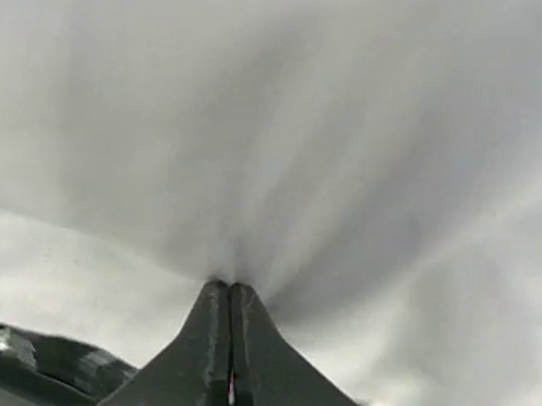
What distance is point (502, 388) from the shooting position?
15.2cm

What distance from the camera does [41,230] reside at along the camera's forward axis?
5.86 inches

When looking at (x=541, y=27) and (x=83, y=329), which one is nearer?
(x=541, y=27)

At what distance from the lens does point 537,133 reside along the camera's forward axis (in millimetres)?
122

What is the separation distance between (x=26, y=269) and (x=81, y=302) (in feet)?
0.050

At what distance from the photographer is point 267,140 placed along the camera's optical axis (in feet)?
0.422

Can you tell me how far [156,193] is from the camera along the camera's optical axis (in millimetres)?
139

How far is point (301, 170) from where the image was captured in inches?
5.16

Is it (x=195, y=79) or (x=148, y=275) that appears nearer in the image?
(x=195, y=79)

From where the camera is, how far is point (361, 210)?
13.4cm

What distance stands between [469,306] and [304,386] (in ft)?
0.218

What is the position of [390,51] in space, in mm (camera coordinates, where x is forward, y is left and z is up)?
(117, -21, 27)

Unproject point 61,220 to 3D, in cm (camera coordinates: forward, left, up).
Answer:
(14.7, 4.8, -0.4)

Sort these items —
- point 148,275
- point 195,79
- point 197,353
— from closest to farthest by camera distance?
point 197,353, point 195,79, point 148,275

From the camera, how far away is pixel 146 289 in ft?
0.503

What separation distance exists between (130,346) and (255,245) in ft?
0.151

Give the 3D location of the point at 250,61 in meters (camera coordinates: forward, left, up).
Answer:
(0.120, 0.004, 0.026)

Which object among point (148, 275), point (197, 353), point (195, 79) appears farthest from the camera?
point (148, 275)

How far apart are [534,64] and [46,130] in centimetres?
9.4

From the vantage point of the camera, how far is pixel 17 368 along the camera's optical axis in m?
0.177

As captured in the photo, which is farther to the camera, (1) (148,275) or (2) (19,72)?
(1) (148,275)

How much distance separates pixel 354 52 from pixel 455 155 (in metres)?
0.028

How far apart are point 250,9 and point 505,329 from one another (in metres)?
0.087
